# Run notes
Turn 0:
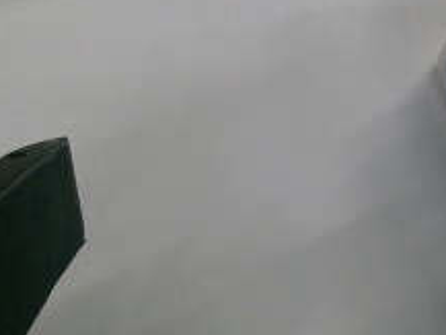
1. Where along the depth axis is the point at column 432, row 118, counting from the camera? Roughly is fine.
Around 153 millimetres.
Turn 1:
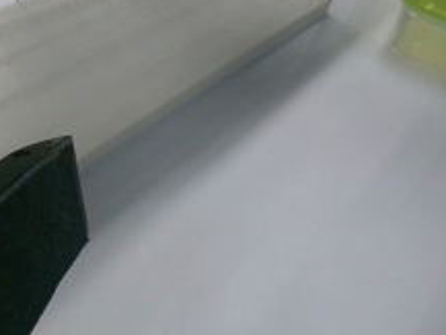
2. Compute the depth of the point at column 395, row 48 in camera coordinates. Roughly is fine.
Roughly 393 millimetres.
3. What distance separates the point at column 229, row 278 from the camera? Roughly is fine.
Looks like 245 millimetres.
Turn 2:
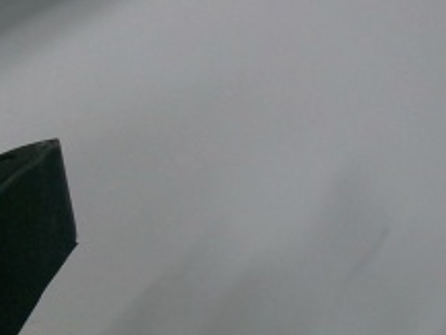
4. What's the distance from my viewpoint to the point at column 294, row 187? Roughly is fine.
154 millimetres.
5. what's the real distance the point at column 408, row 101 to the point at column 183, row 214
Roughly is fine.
It comes to 100 millimetres.
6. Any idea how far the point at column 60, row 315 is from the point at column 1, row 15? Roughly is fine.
Best guess: 137 millimetres.
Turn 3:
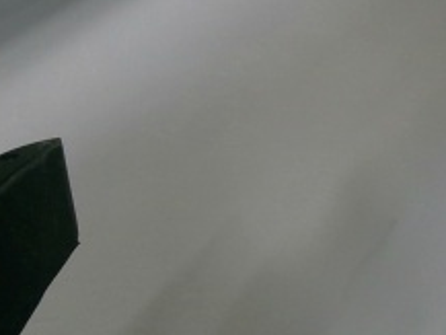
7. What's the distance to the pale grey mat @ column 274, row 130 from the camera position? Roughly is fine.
Roughly 166 millimetres.
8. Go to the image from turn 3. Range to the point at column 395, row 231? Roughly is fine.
Close to 143 millimetres.
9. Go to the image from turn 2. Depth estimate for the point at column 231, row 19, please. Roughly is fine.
199 millimetres from the camera.
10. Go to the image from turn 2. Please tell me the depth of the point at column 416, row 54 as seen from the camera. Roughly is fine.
189 millimetres, roughly.
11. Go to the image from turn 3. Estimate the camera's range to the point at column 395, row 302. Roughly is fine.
About 131 millimetres.
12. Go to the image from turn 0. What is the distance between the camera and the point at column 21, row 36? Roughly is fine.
About 168 millimetres from the camera.
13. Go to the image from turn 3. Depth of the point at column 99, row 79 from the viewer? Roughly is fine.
Approximately 183 millimetres.
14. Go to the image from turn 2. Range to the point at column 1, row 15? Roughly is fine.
199 millimetres from the camera.
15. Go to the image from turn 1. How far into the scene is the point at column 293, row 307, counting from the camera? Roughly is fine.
I'd say 239 millimetres.
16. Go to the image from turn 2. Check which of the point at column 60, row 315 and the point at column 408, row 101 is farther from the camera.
The point at column 408, row 101 is further away.
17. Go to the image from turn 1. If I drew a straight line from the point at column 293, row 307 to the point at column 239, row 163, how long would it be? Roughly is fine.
roughly 99 millimetres
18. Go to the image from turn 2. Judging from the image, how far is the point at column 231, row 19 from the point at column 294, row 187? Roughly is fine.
~88 millimetres
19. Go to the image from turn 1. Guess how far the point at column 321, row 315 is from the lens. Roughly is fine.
Estimated at 238 millimetres.
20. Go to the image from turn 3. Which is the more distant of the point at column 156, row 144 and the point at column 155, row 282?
The point at column 156, row 144, it's more distant.
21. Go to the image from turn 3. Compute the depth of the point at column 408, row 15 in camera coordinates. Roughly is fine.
That's 197 millimetres.
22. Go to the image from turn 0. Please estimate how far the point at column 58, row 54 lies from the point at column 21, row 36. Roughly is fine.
It's about 17 millimetres.
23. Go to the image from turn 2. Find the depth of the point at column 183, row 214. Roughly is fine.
149 millimetres.
